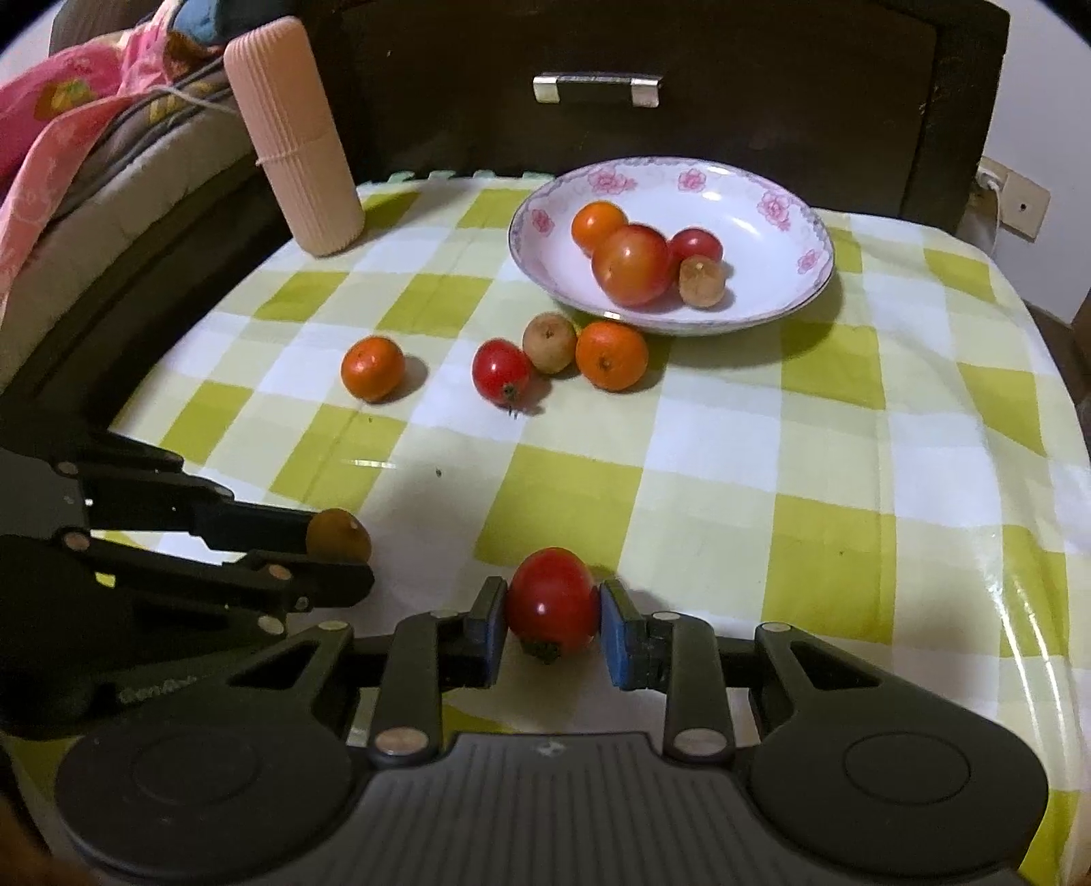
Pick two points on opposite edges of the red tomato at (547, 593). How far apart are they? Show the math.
Physical span ≈ 3.0 cm
Edge pixels: (531, 554), (571, 651)
Span in the image = √((571 − 531)² + (651 − 554)²) = 105 px
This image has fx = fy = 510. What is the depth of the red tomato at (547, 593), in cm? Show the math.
Distance = focal length × physical span / span in the image = 510 × 3.0 / 105 = 14.6 cm
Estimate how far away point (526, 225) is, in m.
0.278
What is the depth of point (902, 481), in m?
0.188
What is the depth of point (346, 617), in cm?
19.0
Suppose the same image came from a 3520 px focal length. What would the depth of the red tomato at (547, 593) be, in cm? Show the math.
Distance = focal length × physical span / span in the image = 3520 × 3.0 / 105 = 100.6 cm
